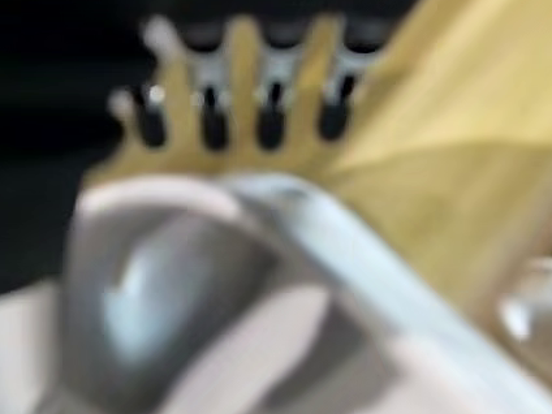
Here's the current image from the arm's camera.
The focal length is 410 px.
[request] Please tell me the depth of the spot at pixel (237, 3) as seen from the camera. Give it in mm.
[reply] 78mm
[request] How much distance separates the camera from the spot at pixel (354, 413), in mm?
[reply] 123mm
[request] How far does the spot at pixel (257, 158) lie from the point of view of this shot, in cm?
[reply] 29.5cm
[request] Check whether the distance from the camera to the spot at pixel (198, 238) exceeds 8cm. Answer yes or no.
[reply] yes
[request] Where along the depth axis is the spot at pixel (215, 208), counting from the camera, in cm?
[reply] 14.9cm
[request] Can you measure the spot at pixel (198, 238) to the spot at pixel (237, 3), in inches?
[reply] 4.2in
